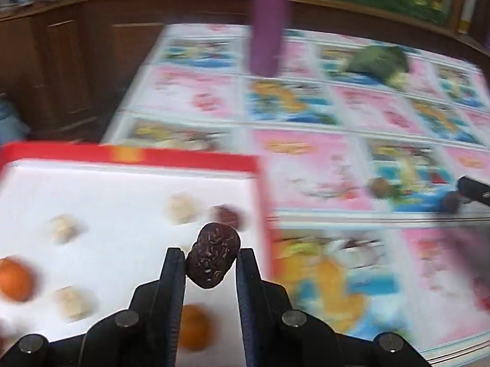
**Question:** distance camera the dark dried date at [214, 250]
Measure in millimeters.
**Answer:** 118 millimeters or so.

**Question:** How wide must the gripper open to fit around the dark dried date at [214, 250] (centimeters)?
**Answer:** That'd be about 1.6 centimeters.

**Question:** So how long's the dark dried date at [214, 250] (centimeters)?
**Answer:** 2.6 centimeters, roughly.

